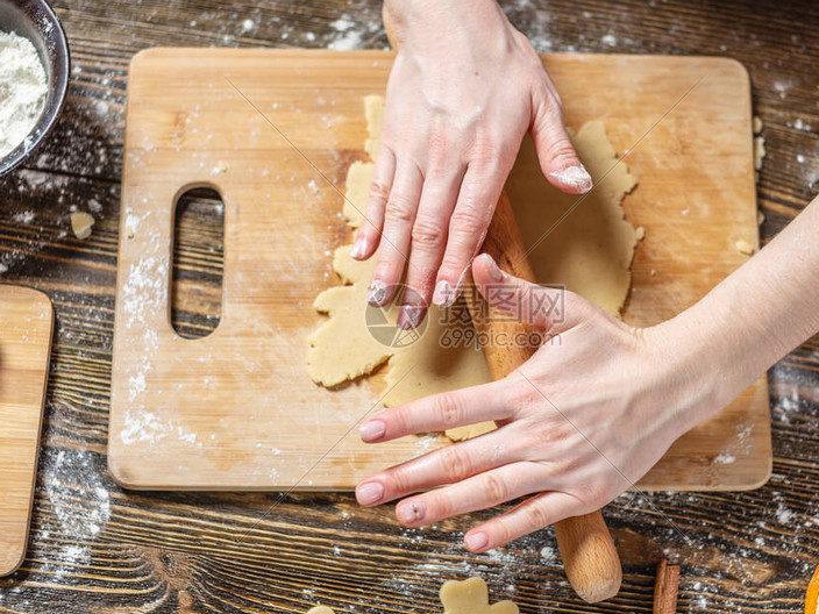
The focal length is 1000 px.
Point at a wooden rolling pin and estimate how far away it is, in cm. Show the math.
Position in the image: (572, 532)
Opposite edges: (386, 11), (600, 597)
Apparent size = sqrt((600 - 386)^2 + (597 - 11)^2) = 624 px
True size: about 30.3 cm
Depth = focal length * true size / apparent size = 1000 * 30.3 / 624 = 48.6 cm
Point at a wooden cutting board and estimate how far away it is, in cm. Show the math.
Position in the image: (300, 226)
Opposite edges: (119, 295), (752, 198)
Apparent size = sqrt((752 - 119)^2 + (295 - 198)^2) = 640 px
True size: about 34.8 cm
Depth = focal length * true size / apparent size = 1000 * 34.8 / 640 = 54.4 cm
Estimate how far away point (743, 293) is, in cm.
48.1
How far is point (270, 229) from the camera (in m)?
0.544
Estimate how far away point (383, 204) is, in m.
0.514
